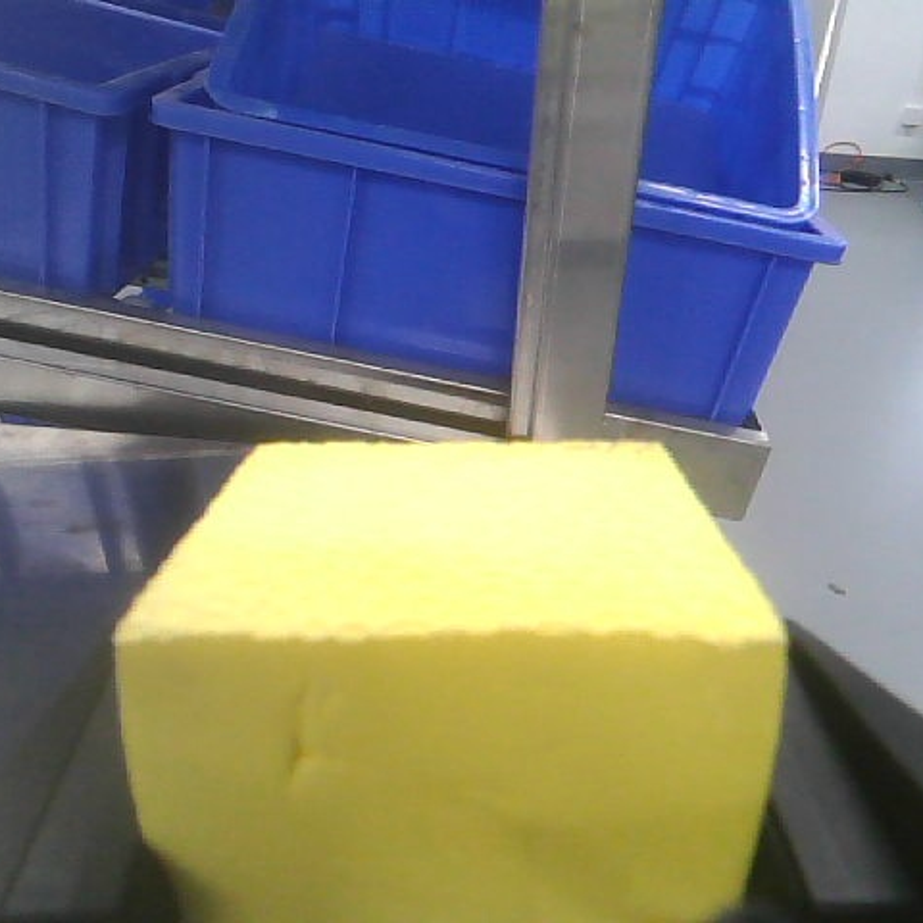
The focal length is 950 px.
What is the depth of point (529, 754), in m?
0.079
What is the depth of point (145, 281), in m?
0.718
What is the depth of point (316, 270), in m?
0.648
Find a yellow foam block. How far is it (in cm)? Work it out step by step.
Location: (443, 683)
Endpoints: (120, 683), (781, 683)
Size in the image = 781 - 120 = 661 px
Actual size ≈ 5.3 cm
Distance from the camera = focal length · actual size / size in the image = 950 · 5.3 / 661 = 7.6 cm
